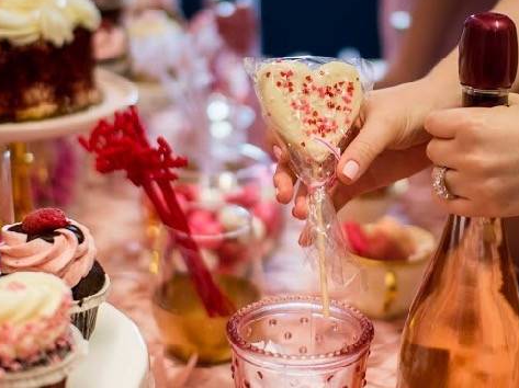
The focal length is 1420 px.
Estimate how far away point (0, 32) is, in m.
1.316
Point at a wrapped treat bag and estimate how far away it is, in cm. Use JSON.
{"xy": [314, 137], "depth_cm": 93.7}
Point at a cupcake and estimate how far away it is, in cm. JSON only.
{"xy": [58, 259], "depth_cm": 92.8}
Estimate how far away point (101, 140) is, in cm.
105.6
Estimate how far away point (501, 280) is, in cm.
99.7
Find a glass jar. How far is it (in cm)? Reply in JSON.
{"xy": [183, 294], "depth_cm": 113.3}
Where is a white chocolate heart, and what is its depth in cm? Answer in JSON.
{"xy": [311, 103], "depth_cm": 93.7}
